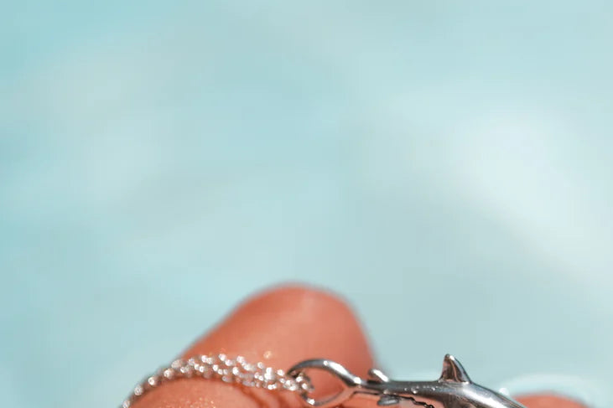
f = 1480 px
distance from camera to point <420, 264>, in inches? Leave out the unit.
9.5

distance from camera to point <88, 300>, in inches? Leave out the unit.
9.4

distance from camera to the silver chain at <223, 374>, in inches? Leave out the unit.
6.9

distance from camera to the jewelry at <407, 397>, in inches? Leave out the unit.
6.7

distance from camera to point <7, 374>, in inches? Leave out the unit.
8.9

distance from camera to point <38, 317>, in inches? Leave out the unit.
9.2

